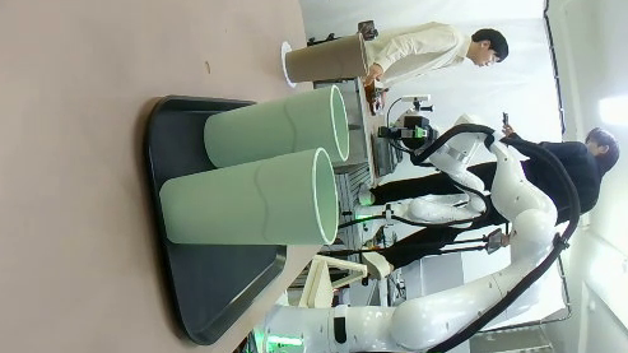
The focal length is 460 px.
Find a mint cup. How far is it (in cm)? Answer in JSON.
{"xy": [274, 201], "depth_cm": 36.9}
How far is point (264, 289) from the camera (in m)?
0.66
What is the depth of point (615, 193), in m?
3.13
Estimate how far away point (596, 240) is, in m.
3.48
